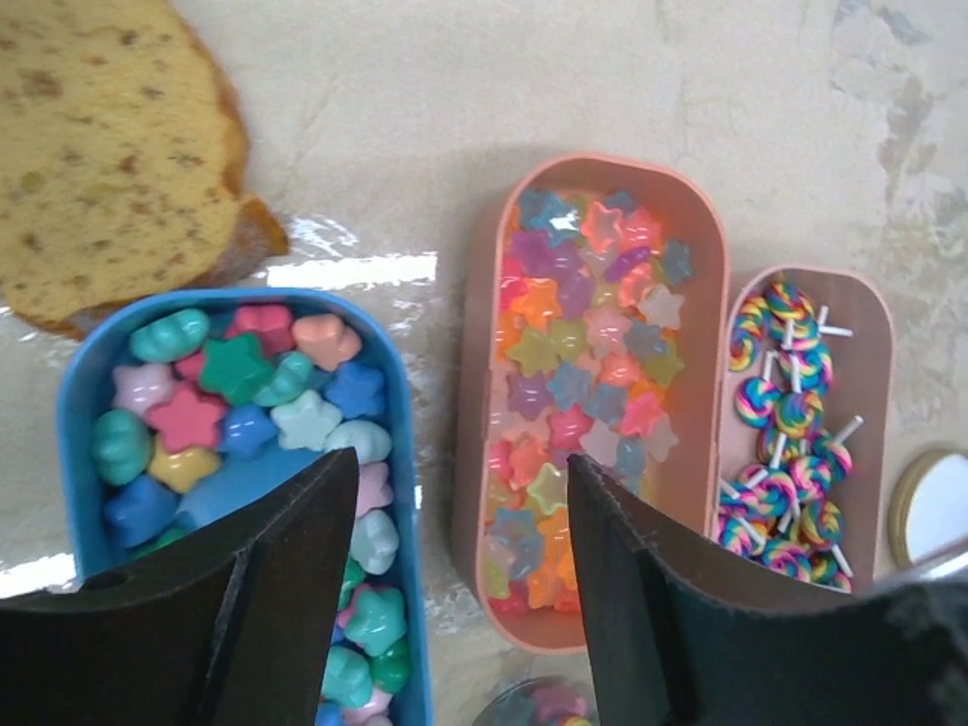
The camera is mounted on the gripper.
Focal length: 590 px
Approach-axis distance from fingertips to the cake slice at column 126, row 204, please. 8.1 centimetres.
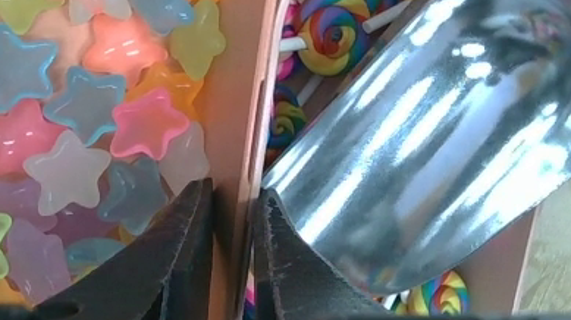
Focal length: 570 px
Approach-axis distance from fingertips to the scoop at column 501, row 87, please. 1.8 centimetres.
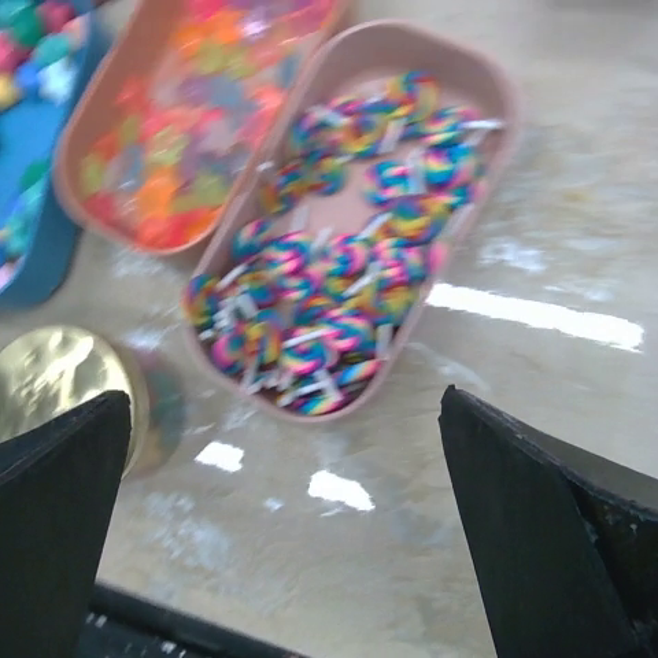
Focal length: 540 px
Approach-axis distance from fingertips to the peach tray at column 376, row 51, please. 19.5 centimetres.
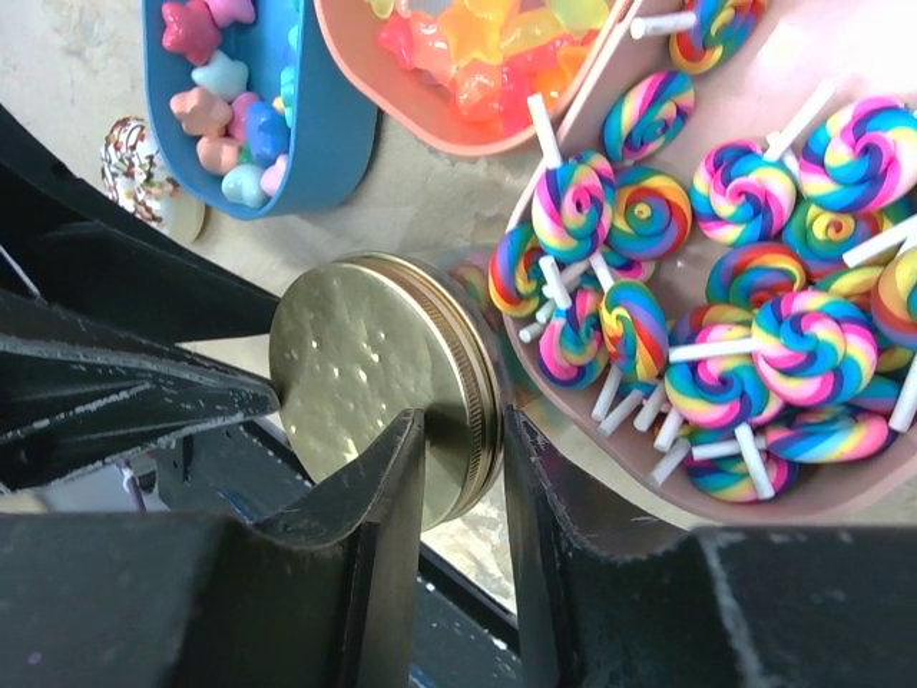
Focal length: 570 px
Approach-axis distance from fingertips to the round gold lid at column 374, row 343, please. 2.0 centimetres.
